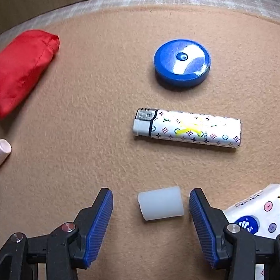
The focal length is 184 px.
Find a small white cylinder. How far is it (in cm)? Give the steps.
Pixel: (161, 203)
Edge pixels: (139, 208), (182, 200)
Span in pixels = √((182 − 139)² + (208 − 200)²) = 44 px
Actual span ≈ 3.0 cm
Depth = focal length × actual span / span in pixels = 184 × 3.0 / 44 = 12.5 cm
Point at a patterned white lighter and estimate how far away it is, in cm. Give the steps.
Pixel: (188, 129)
Edge pixels: (133, 121), (241, 134)
Span in pixels = √((241 − 133)² + (134 − 121)²) = 109 px
Actual span ≈ 8.2 cm
Depth = focal length × actual span / span in pixels = 184 × 8.2 / 109 = 13.8 cm
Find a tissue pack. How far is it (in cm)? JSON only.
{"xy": [268, 224], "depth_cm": 8.9}
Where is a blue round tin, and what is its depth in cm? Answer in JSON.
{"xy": [181, 61], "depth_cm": 14.3}
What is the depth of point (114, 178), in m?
0.143
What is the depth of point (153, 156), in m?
0.142
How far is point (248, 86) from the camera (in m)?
0.141
